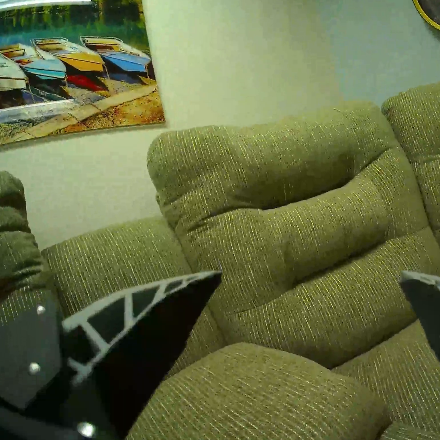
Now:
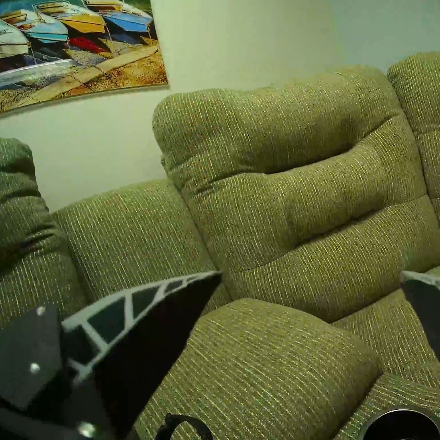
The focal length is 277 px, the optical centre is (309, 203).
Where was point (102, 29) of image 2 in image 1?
[100, 68]
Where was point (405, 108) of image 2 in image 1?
[401, 141]
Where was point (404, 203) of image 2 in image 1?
[406, 236]
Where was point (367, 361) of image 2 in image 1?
[373, 410]
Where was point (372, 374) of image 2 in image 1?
[379, 424]
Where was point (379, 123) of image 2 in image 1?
[376, 156]
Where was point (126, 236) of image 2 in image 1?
[115, 275]
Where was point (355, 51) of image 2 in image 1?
[349, 90]
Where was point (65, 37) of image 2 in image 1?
[63, 74]
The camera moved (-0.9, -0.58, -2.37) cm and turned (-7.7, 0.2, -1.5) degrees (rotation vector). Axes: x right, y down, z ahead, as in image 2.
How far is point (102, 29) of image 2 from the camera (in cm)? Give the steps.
In image 1: (100, 68)
Lens distortion: too large to triangulate
Estimated depth ≈ 77.8 cm
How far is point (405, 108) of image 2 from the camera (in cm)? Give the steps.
In image 1: (401, 141)
Lens distortion: small
Corrected for the turn = (401, 141) rotated by (7.7, -0.2, 1.5) degrees = (406, 103)
Shift in y = 103 - 108 = -5 px, too small to triangulate
Estimated depth ≈ 87.5 cm
